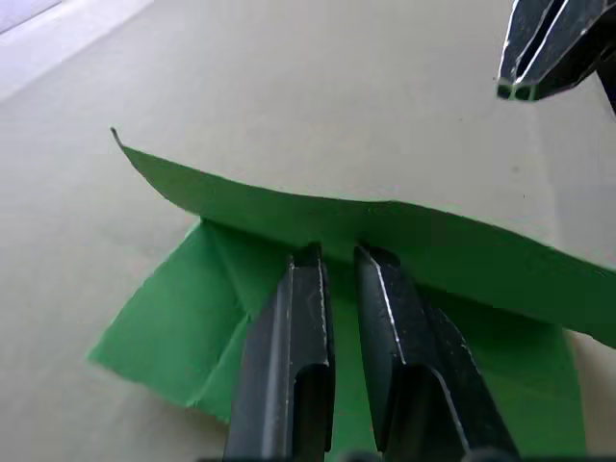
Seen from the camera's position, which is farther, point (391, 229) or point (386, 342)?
point (391, 229)

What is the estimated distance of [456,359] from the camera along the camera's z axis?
0.061m

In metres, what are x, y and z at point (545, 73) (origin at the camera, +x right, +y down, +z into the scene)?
(0.054, -0.035, 0.085)

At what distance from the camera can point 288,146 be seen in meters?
0.164

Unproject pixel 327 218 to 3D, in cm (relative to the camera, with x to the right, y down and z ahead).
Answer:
(0.5, -0.3, 9.6)

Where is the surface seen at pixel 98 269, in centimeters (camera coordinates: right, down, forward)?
(-6.5, 1.2, 11.7)

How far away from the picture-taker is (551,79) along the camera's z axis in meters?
0.086

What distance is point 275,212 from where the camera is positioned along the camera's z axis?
99mm

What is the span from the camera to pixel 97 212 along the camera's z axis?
131 millimetres

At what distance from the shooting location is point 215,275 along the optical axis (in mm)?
117

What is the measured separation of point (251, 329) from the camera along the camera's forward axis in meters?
0.068

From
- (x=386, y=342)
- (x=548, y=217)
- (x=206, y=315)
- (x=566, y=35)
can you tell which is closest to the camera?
(x=386, y=342)

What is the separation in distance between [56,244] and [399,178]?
0.420ft

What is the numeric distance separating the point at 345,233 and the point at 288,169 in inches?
2.55

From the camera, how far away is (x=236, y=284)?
0.116 metres

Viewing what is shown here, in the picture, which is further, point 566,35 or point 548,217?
point 548,217

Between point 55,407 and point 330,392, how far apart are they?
75 mm

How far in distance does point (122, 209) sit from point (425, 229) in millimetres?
104

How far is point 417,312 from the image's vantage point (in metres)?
0.066

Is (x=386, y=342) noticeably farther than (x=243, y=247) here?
No

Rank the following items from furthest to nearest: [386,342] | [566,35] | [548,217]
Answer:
[548,217]
[566,35]
[386,342]

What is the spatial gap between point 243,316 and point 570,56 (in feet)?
0.342

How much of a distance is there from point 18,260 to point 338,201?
4.09 inches
